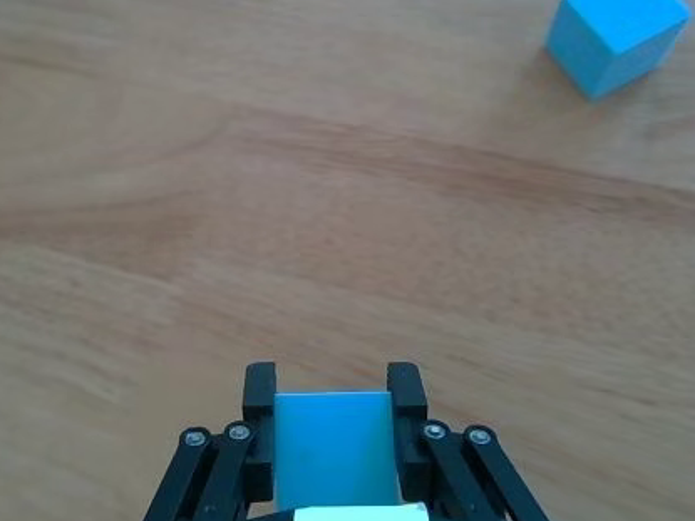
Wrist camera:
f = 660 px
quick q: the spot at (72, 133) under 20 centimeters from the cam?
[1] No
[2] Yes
[1] No
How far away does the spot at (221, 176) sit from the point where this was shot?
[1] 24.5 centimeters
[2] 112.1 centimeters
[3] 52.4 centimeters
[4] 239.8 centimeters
[1] 24.5 centimeters
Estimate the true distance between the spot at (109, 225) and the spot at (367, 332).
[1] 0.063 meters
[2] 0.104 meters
[2] 0.104 meters
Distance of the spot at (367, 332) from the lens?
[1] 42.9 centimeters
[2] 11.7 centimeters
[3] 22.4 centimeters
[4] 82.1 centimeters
[3] 22.4 centimeters
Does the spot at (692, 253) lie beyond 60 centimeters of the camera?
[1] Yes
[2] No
[2] No
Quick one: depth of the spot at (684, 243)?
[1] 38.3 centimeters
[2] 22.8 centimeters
[2] 22.8 centimeters
